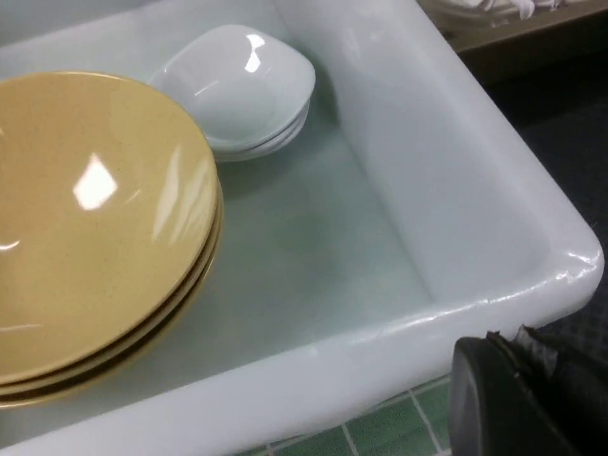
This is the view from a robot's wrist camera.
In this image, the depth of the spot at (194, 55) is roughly 491 mm.
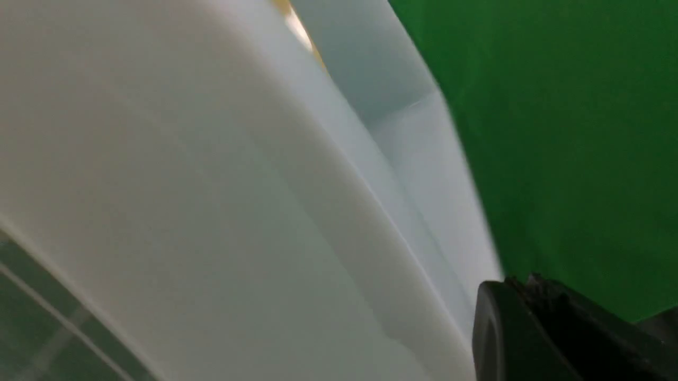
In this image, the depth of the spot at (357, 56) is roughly 598 mm.
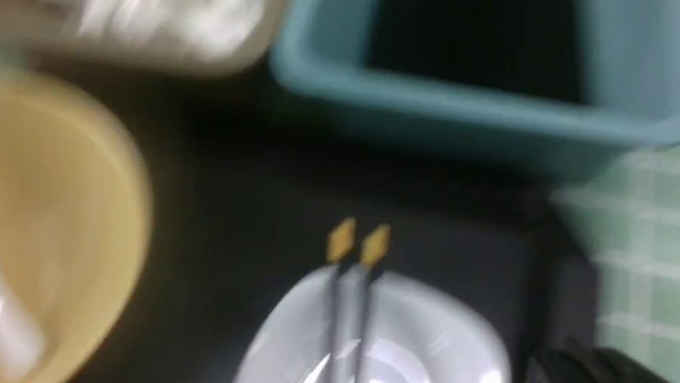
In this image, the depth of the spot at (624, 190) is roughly 442 mm.
